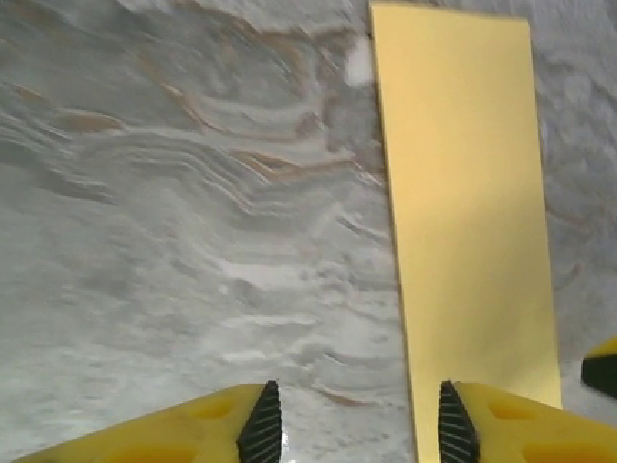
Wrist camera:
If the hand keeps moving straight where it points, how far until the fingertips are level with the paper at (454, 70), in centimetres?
15.3

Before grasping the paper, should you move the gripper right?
yes

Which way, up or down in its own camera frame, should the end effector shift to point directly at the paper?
up

